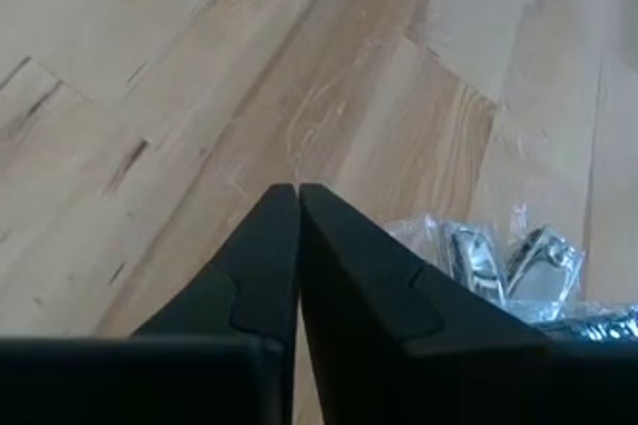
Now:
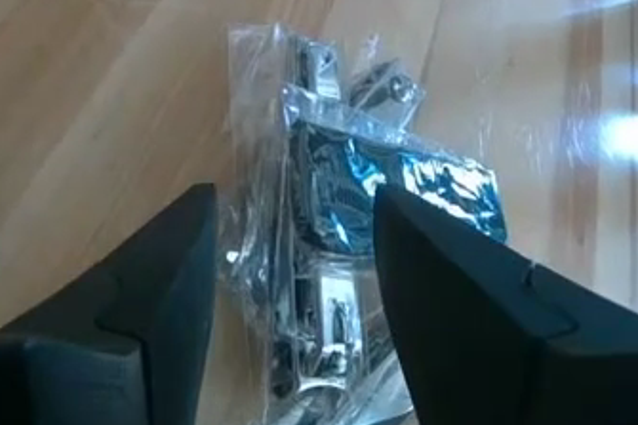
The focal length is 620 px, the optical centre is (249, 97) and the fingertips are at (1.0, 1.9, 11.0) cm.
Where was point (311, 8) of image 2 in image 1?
[456, 188]
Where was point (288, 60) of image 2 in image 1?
[441, 247]
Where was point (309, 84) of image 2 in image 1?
[465, 270]
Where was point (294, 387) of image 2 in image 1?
out of view
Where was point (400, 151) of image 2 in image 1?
[567, 324]
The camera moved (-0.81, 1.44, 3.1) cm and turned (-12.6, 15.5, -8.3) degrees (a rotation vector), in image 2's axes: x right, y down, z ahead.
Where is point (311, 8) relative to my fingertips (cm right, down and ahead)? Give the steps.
Match in image 1: (456, 188)
Lens distortion: small
Without the rotation = (456, 188) rotated by (12.6, -15.5, 8.3) degrees = (275, 65)
Disparity in y = 65 - 8 = 57 px
Pixels from centre = 65 - 97 = -32 px
Depth = (focal length · move down - pixels from centre · move ahead) / disparity = (620 · 1.44 - (-32) · 3.1) / 57 = (892.8 - (-99.2)) / 57 = 992 / 57 = 17.4 cm
Right of the camera = (x - centre x) · depth / focal length = (311 - 249) · 17.4 / 620 = 1.7 cm
Down from the camera = (y - centre y) · depth / focal length = (8 - 97) · 17.4 / 620 = -2.5 cm
Offset = (right, down, depth) - fingertips = (1.7, -2.5, 17.4) - (1.0, 1.9, 11.0) = (0.7, -4.4, 6.4) cm
Is that point where the fingertips would close? no
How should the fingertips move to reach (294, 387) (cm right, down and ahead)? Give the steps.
Match in image 1: out of view, so can't triangulate
Depth by eye ≈ 12.6 cm
Right of the camera = (x - centre x) · depth / focal length = (294 - 249) · 12.6 / 620 = 0.9 cm
Down from the camera = (y - centre y) · depth / focal length = (387 - 97) · 12.6 / 620 = 5.9 cm
Offset = (right, down, depth) - fingertips = (0.9, 5.9, 12.6) - (1.0, 1.9, 11.0) = (-0.1, 4.0, 1.6) cm
Is that point where the fingertips would close? no
